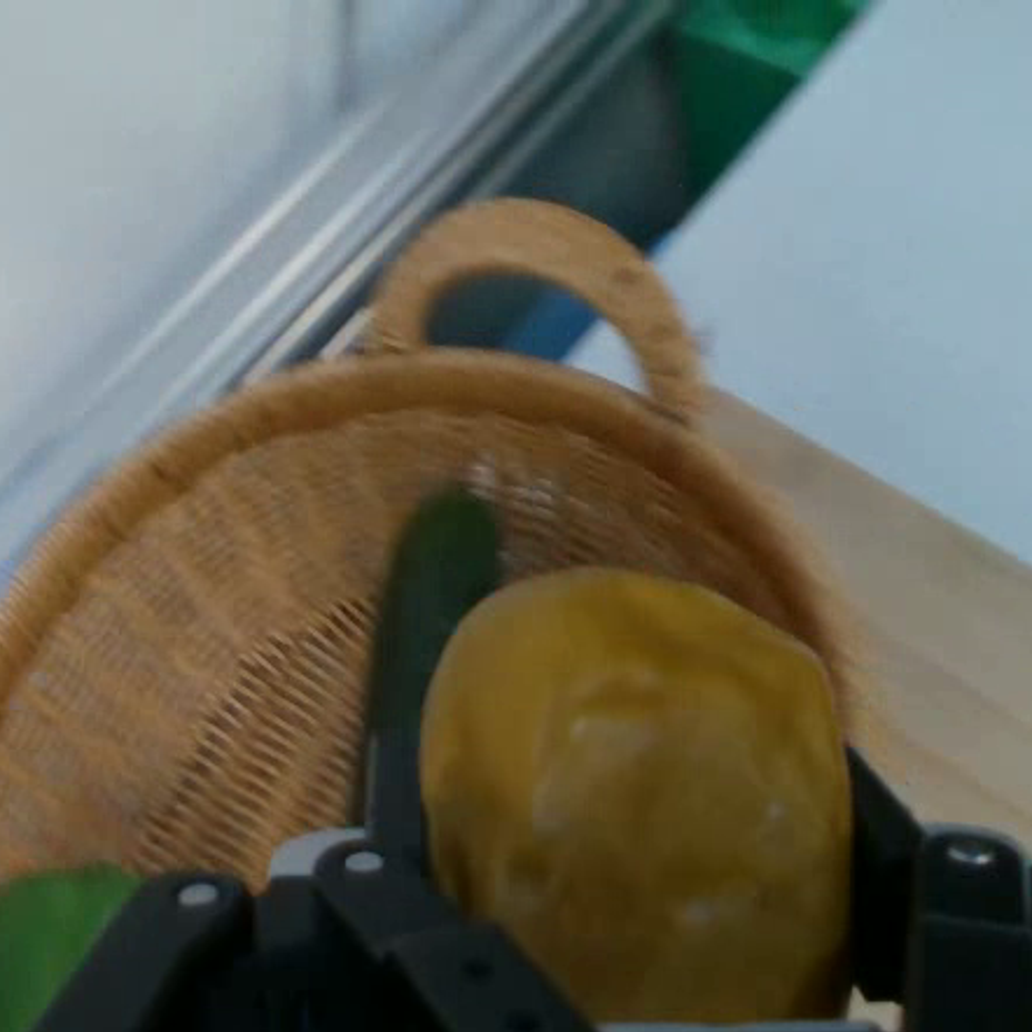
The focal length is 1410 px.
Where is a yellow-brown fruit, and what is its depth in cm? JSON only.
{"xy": [640, 795], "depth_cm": 14.6}
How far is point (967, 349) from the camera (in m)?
0.52
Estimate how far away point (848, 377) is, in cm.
52.8
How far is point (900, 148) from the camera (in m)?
0.58
